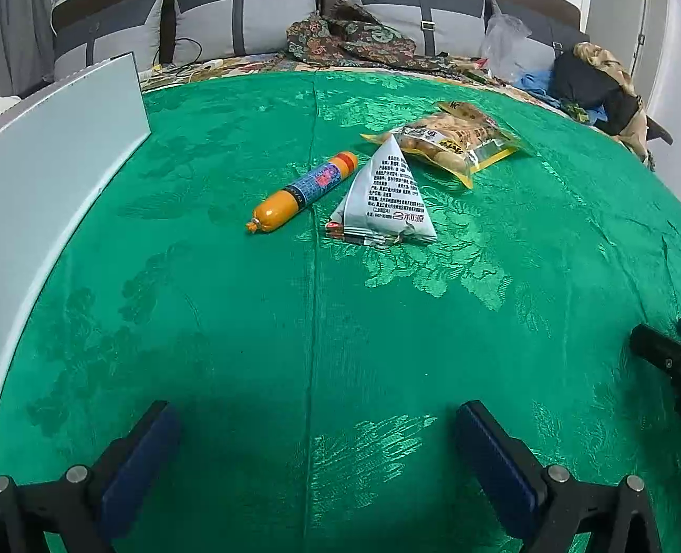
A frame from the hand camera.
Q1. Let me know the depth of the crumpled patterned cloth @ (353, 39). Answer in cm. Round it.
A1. It's about 88 centimeters away.

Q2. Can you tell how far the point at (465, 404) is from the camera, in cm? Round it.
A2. About 10 centimeters from the camera.

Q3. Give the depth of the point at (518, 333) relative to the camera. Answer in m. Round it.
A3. Approximately 0.13 meters.

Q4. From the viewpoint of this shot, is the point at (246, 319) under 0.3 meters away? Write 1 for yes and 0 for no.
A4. 1

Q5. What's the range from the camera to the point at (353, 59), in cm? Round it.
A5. I'd say 80 centimeters.

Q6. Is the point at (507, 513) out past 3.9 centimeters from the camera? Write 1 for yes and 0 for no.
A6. 1

